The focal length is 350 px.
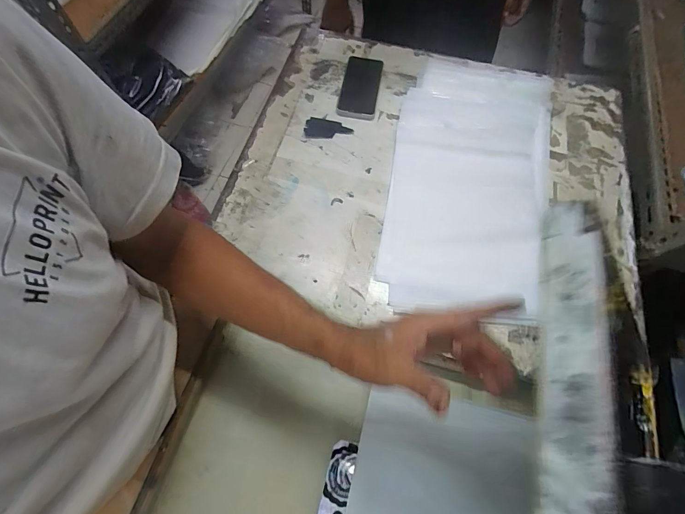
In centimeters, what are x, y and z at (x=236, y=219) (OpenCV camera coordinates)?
(-17.8, -6.6, 59.2)

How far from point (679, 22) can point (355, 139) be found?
89.2 centimetres

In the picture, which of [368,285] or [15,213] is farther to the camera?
[368,285]

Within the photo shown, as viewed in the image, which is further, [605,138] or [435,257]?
[605,138]

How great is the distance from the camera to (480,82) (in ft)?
2.243

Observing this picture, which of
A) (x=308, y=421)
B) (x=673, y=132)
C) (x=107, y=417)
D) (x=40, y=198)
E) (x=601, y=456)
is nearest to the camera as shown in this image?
(x=601, y=456)

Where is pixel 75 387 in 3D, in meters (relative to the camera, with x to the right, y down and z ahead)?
(-0.171, 0.082, 0.231)

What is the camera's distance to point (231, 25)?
123.6cm

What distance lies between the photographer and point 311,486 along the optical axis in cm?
49.6

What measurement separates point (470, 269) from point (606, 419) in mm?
392

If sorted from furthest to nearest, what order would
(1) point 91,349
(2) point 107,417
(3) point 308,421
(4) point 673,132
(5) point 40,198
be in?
(4) point 673,132 → (3) point 308,421 → (2) point 107,417 → (1) point 91,349 → (5) point 40,198

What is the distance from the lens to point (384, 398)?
0.499 metres

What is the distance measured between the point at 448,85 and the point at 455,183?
0.223 m

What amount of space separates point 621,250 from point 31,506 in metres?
0.767

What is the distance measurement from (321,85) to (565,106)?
49.7 cm

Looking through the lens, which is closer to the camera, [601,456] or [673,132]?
[601,456]

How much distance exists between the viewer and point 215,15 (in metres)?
1.240

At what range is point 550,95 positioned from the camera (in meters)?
0.690

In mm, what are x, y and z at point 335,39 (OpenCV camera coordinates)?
(-15, -483, 746)

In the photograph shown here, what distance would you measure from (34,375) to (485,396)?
1.713 feet

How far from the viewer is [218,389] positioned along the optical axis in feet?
1.720

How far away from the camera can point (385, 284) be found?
562mm

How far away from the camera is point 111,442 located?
311 millimetres
